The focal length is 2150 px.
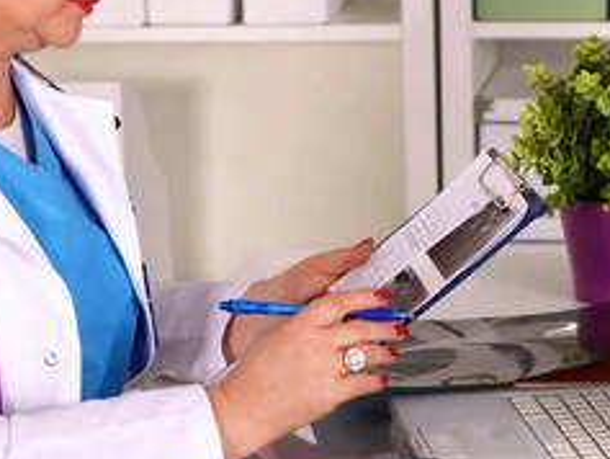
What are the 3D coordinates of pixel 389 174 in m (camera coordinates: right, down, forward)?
(0.13, -0.08, 3.26)

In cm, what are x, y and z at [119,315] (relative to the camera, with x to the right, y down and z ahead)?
(-17, 8, 200)

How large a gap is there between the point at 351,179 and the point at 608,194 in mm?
1088

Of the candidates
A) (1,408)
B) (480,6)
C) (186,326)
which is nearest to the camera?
(1,408)

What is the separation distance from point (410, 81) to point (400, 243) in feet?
3.70

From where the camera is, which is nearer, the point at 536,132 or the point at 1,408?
the point at 1,408

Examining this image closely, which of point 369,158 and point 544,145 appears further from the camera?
point 369,158

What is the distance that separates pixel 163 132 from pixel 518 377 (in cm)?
149

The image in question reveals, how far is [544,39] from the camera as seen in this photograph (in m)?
3.38

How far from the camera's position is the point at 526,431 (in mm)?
1752

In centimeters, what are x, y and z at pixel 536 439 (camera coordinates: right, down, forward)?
(19, 17, 173)

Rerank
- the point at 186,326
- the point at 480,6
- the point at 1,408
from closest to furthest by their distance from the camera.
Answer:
the point at 1,408, the point at 186,326, the point at 480,6

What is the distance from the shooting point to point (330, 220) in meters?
3.31

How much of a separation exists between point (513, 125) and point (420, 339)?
1.03 meters

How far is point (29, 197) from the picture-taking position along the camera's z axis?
1.92 metres

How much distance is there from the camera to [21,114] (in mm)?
2011

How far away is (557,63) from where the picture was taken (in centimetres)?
341

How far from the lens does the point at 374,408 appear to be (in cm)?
191

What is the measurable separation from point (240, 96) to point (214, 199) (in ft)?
0.55

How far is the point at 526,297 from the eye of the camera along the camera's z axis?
233 cm

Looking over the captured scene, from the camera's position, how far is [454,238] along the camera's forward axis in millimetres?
1895

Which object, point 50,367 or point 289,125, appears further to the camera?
point 289,125

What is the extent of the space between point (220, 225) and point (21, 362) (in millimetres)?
1553
